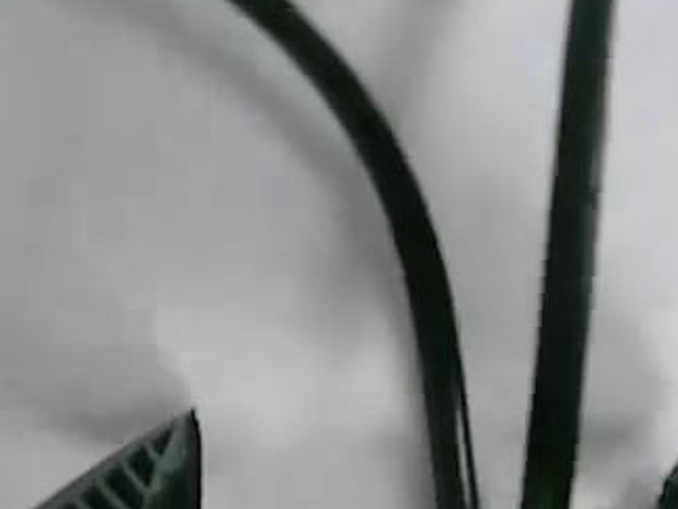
**I want the one farther from the camera, the spot at pixel column 480, row 445 or the spot at pixel column 122, row 191.**
The spot at pixel column 480, row 445.

**Let me know the depth of the spot at pixel column 467, row 206. Roughly is fine.**
12 cm.

**How far into the scene is the spot at pixel column 609, row 133, counting from the camera? Roughly is fine.**
12 cm.

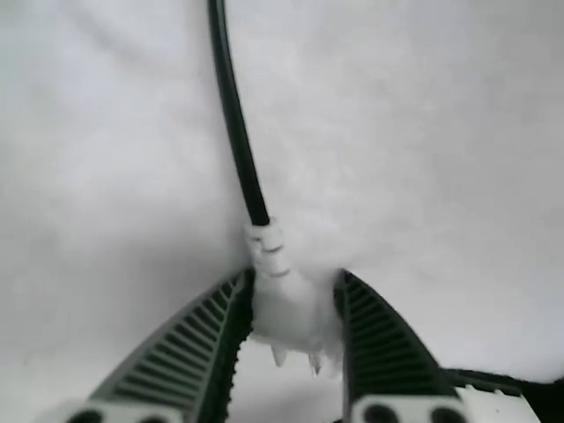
**I want the one farther from the camera, the white bench at column 441, row 132 or the spot at pixel column 126, row 336.**
The spot at pixel column 126, row 336.

**Let me know the depth of the white plastic two-prong plug at column 287, row 303. Roughly is fine.**
12 cm.

**How far into the scene is the spot at pixel column 498, row 292, counting from the camera? Roughly is fine.**
14 cm.

